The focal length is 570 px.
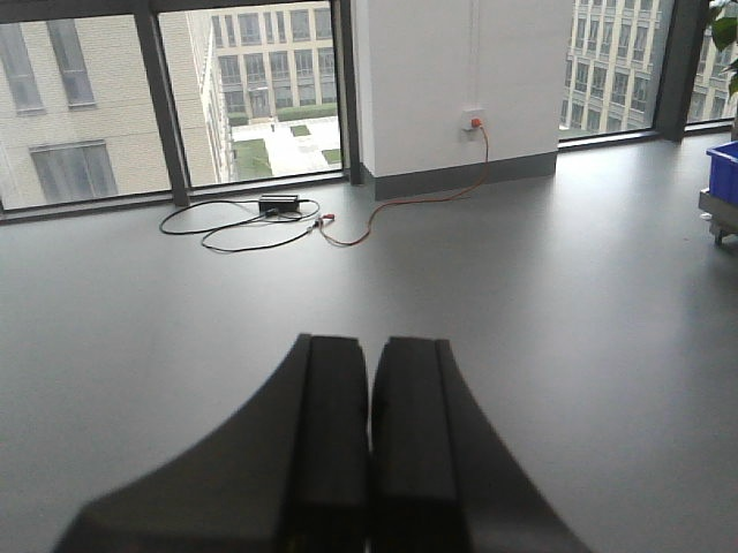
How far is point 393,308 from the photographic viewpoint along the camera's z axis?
5.776 ft

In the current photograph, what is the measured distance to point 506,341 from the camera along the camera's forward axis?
1578 mm

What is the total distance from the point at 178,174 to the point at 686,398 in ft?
6.888

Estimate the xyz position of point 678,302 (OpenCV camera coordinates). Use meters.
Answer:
(0.948, 0.152, 1.700)

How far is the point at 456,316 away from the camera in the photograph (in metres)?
1.701

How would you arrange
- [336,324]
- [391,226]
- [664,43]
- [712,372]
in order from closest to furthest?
[712,372], [336,324], [391,226], [664,43]

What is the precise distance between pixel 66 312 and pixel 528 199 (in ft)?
6.045

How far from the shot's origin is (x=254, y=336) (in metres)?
1.667

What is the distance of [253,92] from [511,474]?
264.7 centimetres

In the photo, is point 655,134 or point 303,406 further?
point 655,134

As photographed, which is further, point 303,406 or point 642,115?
point 642,115

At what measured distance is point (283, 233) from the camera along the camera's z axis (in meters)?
2.309

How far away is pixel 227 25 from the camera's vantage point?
244.7 centimetres

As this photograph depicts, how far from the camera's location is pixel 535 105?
8.585 feet

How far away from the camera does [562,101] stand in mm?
2653

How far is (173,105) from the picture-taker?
251.8cm

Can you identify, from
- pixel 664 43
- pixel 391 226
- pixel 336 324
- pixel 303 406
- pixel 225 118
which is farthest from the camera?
pixel 664 43

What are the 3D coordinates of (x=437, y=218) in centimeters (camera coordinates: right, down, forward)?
(33.4, -13.7, 236.6)

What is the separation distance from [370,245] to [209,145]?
979mm

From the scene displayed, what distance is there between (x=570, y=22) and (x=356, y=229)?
1327mm

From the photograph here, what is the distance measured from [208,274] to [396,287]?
2.222ft

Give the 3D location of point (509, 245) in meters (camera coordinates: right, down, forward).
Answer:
(0.556, -0.019, 2.093)

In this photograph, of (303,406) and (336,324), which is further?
(336,324)
